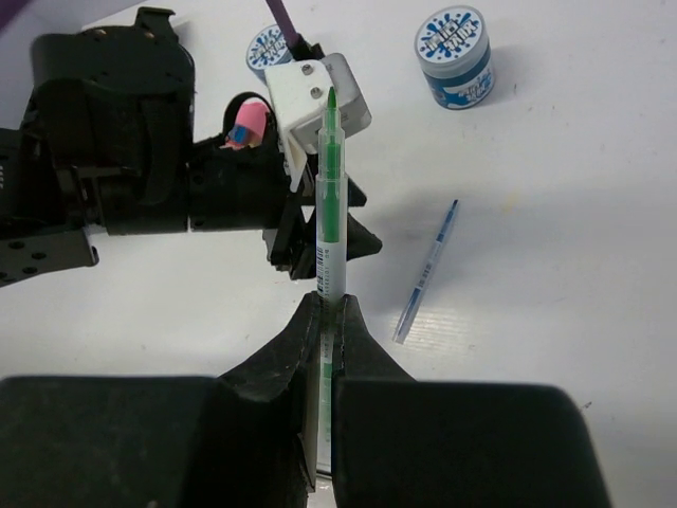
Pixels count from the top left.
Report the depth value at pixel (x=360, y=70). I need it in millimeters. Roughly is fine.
494 mm.

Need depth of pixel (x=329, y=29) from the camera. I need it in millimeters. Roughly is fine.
534 mm.

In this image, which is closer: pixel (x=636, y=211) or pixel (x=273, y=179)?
Pixel (x=273, y=179).

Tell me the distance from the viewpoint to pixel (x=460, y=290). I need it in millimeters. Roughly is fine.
374 mm.

